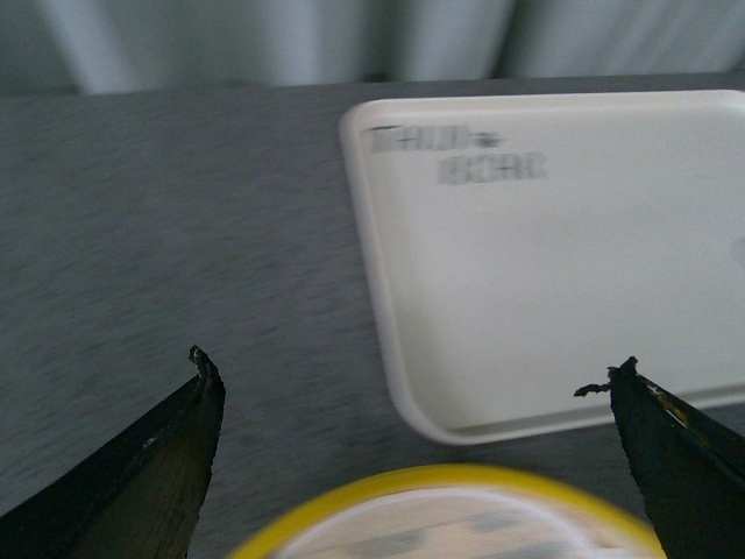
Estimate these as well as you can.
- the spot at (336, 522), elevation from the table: 0.050 m.
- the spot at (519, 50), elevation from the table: 0.019 m.
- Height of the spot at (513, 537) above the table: 0.028 m.
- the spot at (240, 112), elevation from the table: 0.000 m.
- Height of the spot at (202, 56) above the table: 0.027 m.
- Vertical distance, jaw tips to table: 0.126 m.
